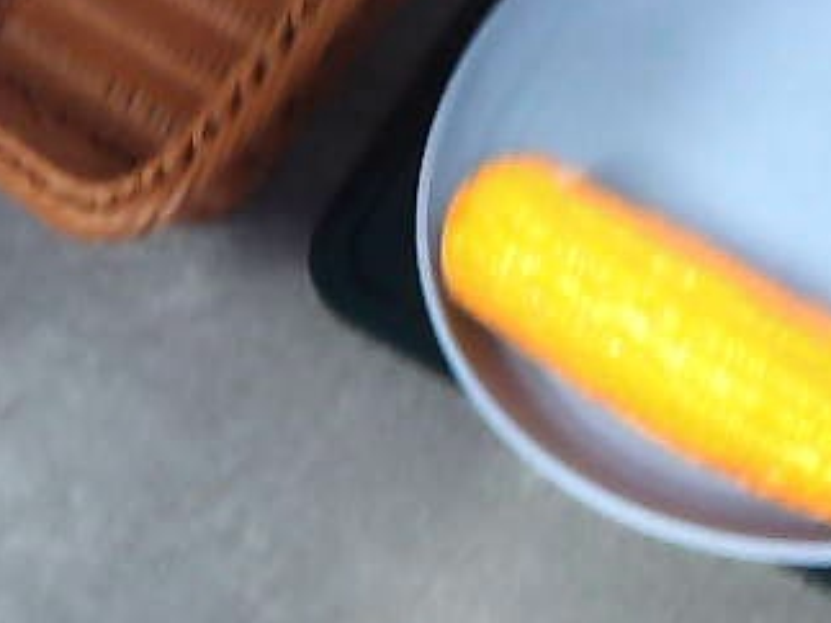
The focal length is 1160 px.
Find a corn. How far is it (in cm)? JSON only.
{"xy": [667, 330], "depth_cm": 26.2}
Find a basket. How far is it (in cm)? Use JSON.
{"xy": [106, 9], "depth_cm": 41.0}
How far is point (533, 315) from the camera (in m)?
0.280
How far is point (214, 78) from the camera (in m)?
0.383
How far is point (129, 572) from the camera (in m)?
0.338
